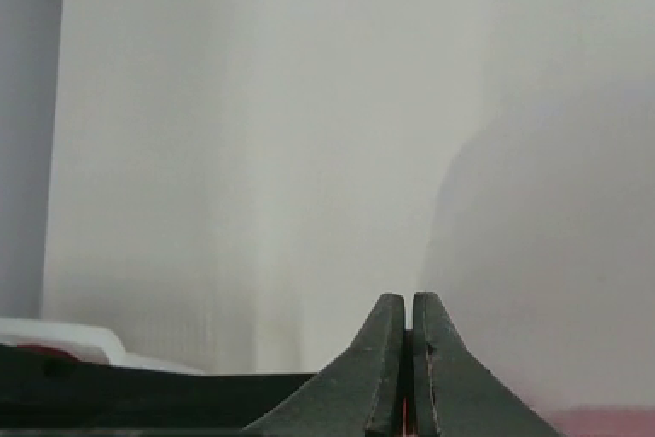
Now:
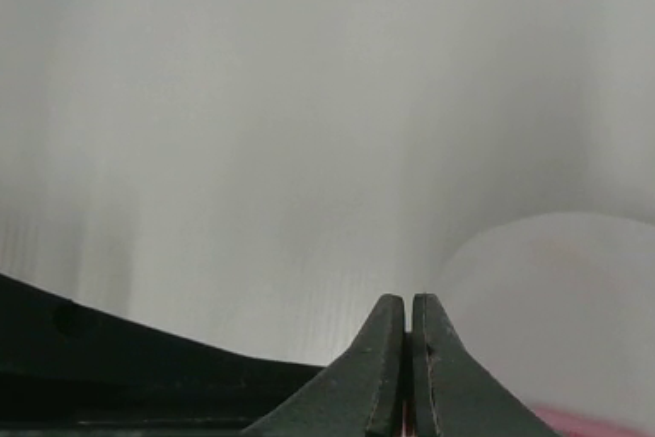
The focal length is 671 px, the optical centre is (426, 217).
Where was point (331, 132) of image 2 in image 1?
[469, 195]
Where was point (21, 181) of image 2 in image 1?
[194, 276]
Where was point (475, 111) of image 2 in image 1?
[607, 156]
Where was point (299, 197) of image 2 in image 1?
[447, 260]
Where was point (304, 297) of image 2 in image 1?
hidden
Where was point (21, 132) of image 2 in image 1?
[189, 232]
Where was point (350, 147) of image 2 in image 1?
[490, 207]
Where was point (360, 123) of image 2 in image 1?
[496, 183]
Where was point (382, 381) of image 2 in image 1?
on the gripper
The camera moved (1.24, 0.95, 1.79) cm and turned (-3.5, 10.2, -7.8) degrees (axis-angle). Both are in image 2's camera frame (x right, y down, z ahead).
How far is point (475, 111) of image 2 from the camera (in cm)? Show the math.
Match in image 1: (607, 156)
Lens distortion: small
Without the rotation = (607, 156) rotated by (3.5, -10.2, 7.8) degrees = (494, 134)
Parallax in y = 134 − 111 = 23 px
Pixels from centre = 134 − 217 = -83 px
Depth = (focal length × move down − pixels from centre × move ahead) / parallax = (671 × 0.95 − (-83) × 1.79) / 23 = (637.45 − (-148.57)) / 23 = 786.02 / 23 = 34.2 cm
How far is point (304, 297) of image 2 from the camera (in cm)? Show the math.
Match in image 1: hidden, so can't triangulate
Depth ≈ 37.8 cm
